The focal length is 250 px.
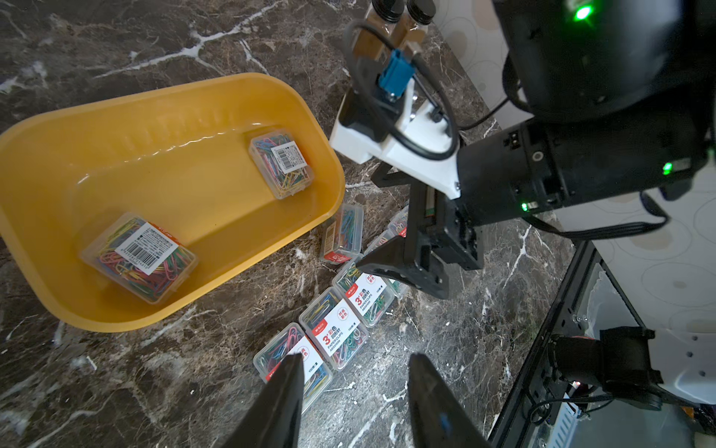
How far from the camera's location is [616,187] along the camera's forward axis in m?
0.130

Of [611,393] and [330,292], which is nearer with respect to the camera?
[330,292]

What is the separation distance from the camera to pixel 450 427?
61 millimetres

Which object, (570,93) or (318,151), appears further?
(318,151)

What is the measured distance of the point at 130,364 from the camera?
214mm

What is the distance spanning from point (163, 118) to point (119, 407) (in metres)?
0.235

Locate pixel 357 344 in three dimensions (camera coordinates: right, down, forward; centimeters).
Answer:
(0.4, 12.4, 27.8)

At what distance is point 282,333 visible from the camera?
9.93 inches

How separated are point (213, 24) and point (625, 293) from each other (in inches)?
37.92

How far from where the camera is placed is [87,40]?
0.262 m

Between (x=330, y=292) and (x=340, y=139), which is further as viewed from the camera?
(x=330, y=292)

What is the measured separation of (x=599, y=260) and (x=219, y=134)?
80.9 centimetres

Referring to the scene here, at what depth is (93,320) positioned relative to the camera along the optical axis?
166 mm

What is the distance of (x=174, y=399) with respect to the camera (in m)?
0.220

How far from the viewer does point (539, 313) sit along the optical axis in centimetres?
45.5

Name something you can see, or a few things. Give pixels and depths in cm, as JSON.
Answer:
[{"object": "storage box", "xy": [202, 202], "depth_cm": 26.5}]

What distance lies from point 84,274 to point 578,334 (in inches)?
27.96

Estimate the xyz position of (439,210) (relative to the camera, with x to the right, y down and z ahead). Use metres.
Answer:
(0.056, -0.008, 0.165)
